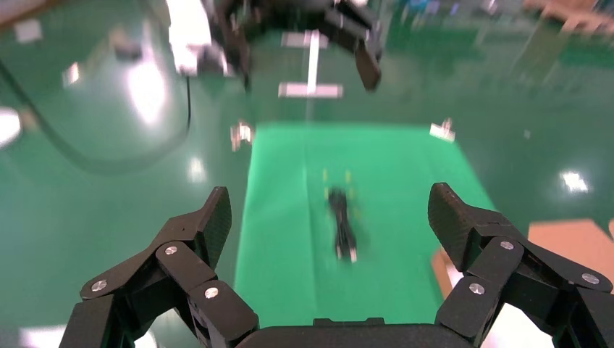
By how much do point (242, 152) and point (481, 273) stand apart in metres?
0.70

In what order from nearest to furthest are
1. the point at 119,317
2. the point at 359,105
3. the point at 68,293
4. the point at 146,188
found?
the point at 119,317
the point at 68,293
the point at 146,188
the point at 359,105

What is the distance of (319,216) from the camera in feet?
2.14

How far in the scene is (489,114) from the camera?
0.97 m

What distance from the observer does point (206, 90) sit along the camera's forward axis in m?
0.91

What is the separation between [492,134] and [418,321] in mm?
626

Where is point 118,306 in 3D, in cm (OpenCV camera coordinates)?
(-5.1, 3.4, 8.4)

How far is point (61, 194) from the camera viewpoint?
626 millimetres

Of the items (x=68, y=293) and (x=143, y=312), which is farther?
(x=68, y=293)

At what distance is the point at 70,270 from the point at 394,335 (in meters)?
0.64

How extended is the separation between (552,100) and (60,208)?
143.2 centimetres

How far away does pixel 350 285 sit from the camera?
0.56 meters

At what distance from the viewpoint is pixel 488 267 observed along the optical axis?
3.48 inches

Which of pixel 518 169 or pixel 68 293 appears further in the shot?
pixel 518 169

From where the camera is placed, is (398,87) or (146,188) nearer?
(146,188)

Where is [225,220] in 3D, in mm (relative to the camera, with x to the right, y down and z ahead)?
(-36, 19, 136)

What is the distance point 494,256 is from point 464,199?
692 mm

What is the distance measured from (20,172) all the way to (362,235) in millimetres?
721

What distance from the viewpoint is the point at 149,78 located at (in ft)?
3.04

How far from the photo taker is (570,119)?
3.268 feet

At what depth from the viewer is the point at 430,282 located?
1.887ft

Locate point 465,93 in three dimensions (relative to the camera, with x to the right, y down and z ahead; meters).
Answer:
(0.522, -0.281, 1.046)

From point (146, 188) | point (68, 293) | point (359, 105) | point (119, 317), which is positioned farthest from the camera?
point (359, 105)
